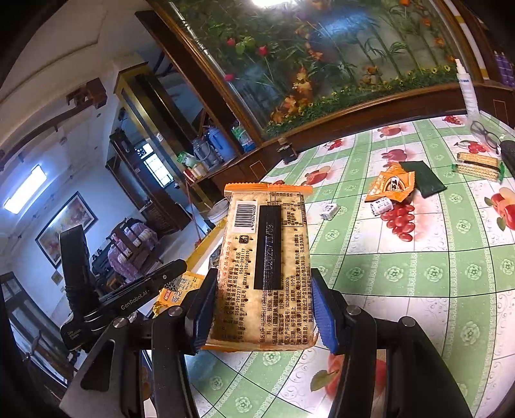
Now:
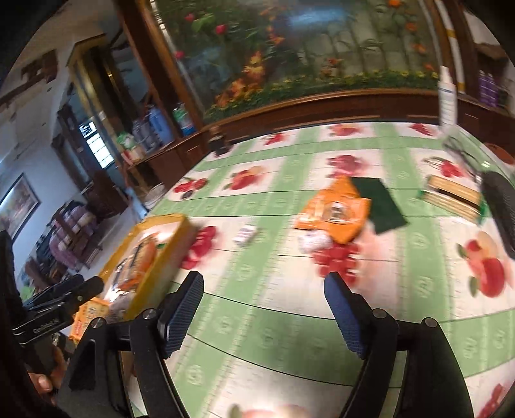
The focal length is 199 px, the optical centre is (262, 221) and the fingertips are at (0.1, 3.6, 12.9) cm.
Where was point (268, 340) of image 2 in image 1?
[356, 275]
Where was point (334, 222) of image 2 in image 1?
[394, 191]
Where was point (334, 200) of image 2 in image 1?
[392, 176]
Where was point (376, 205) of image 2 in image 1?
[422, 178]
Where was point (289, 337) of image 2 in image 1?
[372, 269]
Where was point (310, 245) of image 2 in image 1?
[378, 209]
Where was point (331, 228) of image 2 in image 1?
[392, 195]
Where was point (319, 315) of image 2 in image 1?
[393, 251]
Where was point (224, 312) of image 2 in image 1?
[319, 263]
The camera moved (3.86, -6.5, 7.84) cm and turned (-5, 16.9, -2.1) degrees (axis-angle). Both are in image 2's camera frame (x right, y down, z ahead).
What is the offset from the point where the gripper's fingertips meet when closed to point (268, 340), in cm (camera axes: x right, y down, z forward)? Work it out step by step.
Same point in image 1: (356, 275)
Lens distortion: too large to triangulate
Depth by eye ~ 16.2 cm
Right of the camera ~ 0.5 cm
Down from the camera ~ 11.2 cm
From the fingertips = (right, down, depth) - fingertips = (0.5, 11.2, 16.2) - (0.1, 3.6, 12.9) = (0.4, 7.6, 3.3) cm
Between the fingers? no
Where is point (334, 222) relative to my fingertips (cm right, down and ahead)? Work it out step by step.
Same point in image 1: (394, 191)
Lens distortion: too large to triangulate
Depth by eye ~ 21.2 cm
Right of the camera ~ 8.0 cm
Down from the camera ~ 0.1 cm
From the fingertips = (right, down, depth) - fingertips = (8.0, 0.1, 21.2) - (0.1, 3.6, 12.9) = (7.9, -3.5, 8.3) cm
Between the fingers? no
